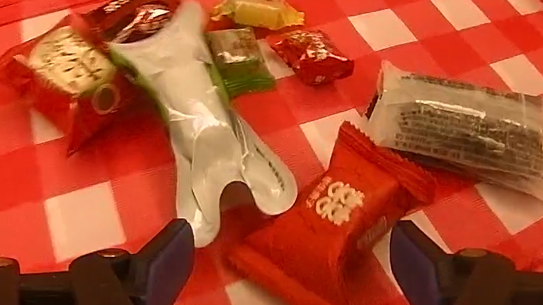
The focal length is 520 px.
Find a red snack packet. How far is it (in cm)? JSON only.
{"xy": [301, 254], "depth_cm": 15.9}
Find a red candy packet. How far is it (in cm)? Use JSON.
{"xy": [60, 75], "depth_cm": 18.8}
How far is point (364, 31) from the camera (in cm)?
26.3
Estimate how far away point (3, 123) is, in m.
0.203
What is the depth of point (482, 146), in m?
0.196
